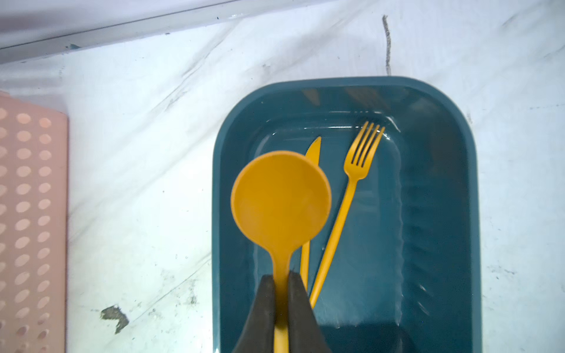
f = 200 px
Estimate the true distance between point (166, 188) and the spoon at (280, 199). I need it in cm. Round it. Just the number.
17
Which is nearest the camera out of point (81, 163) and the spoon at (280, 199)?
spoon at (280, 199)
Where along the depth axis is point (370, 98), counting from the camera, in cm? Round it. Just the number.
14
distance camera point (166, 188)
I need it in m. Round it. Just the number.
0.21
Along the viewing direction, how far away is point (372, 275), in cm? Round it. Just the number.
18
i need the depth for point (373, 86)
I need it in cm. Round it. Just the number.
13
